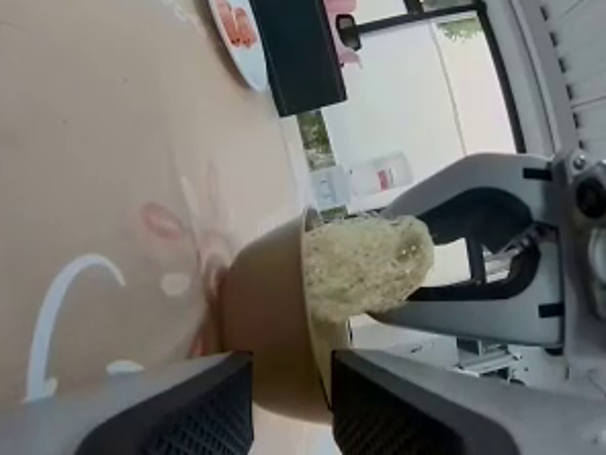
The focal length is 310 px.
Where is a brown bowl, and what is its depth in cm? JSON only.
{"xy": [265, 312], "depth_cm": 11.2}
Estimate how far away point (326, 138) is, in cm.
291.3
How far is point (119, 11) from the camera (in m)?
0.107
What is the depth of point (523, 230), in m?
0.140
